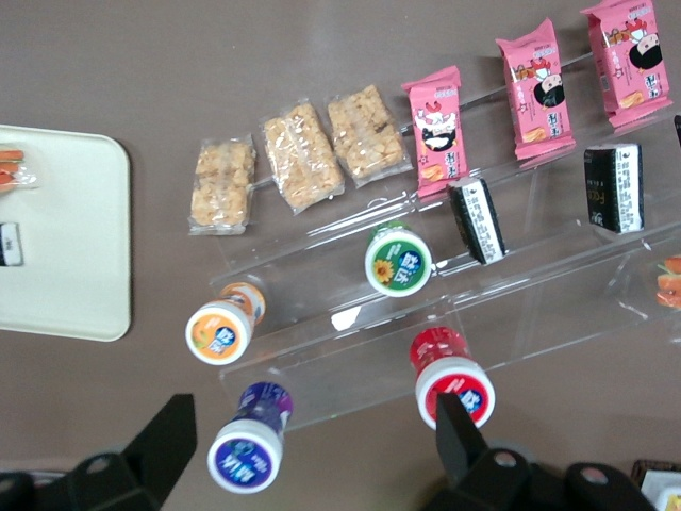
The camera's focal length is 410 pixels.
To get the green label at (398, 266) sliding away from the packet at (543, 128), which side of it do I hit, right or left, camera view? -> Right
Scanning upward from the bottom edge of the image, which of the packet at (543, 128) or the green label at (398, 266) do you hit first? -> The green label
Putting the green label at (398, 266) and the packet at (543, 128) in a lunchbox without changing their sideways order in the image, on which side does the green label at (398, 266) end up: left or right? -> Left
